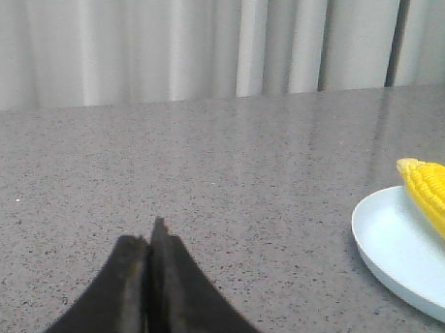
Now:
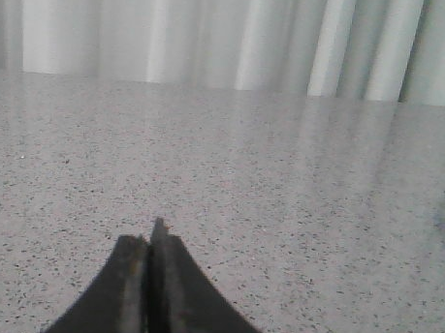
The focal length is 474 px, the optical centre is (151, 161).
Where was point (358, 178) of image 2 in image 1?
[279, 191]
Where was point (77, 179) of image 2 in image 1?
[30, 239]
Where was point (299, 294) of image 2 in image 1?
hidden
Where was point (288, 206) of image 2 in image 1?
[219, 235]
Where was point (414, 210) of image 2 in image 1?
[324, 219]
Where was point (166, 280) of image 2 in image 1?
on the gripper
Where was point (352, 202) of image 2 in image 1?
[273, 220]
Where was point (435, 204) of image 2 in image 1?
[343, 209]
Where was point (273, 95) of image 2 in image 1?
[205, 101]
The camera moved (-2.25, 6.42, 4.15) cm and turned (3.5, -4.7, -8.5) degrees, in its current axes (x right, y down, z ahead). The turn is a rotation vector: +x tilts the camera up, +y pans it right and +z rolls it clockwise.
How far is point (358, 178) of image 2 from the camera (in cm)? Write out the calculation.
Match in image 1: (279, 191)
Lens distortion: small
Without the rotation = (279, 191) rotated by (-3.5, 4.7, 8.5) degrees = (314, 243)
Disparity in y = 243 − 178 = 65 px
Pixels from centre = 243 − 161 = 82 px
Depth = (focal length × move down − pixels from centre × move ahead) ÷ disparity = (474 × 6.42 − 82 × 4.15) ÷ 65 = (3043.08 − 340.3) ÷ 65 = 2702.78 ÷ 65 = 41.6 cm
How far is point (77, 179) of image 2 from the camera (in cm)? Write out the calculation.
Match in image 1: (30, 239)
Lens distortion: small
Without the rotation = (30, 239) rotated by (-3.5, 4.7, 8.5) degrees = (57, 251)
Disparity in y = 251 − 179 = 72 px
Pixels from centre = 251 − 161 = 90 px
Depth = (focal length × move down − pixels from centre × move ahead) ÷ disparity = (474 × 6.42 − 90 × 4.15) ÷ 72 = (3043.08 − 373.5) ÷ 72 = 2669.58 ÷ 72 = 37.1 cm
